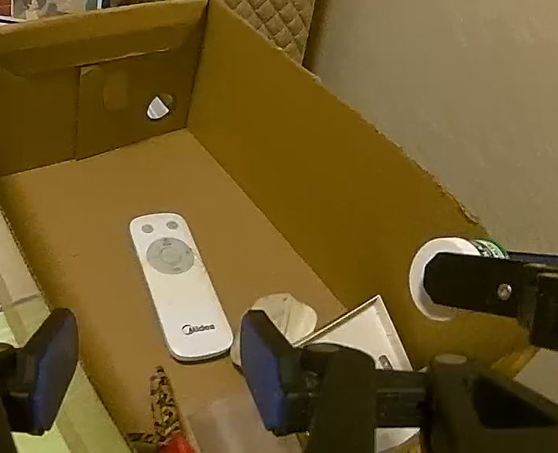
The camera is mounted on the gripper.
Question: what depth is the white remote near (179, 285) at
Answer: Around 37.3 cm.

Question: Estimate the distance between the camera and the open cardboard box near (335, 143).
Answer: Around 37.4 cm.

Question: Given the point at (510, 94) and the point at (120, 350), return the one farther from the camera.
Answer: The point at (510, 94).

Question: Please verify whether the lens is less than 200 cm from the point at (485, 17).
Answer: Yes.

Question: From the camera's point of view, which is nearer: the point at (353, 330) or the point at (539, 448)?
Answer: The point at (539, 448).

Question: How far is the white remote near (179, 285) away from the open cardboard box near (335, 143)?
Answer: Around 13.5 cm.

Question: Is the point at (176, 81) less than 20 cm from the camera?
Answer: No.

